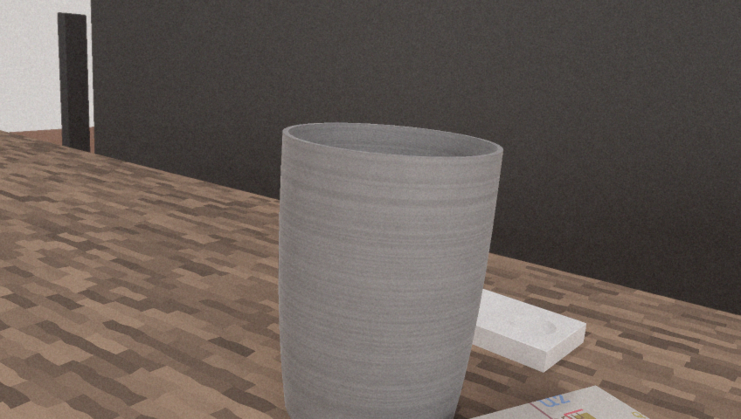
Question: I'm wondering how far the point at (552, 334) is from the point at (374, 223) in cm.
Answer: approximately 18 cm

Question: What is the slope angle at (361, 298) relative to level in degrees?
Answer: approximately 88°

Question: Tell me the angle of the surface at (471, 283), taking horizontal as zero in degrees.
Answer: approximately 89°

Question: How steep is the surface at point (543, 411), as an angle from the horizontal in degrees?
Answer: approximately 0°

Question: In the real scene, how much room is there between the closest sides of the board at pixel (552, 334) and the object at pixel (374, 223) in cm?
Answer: approximately 5 cm

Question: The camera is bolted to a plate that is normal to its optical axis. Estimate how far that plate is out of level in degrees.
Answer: approximately 76°

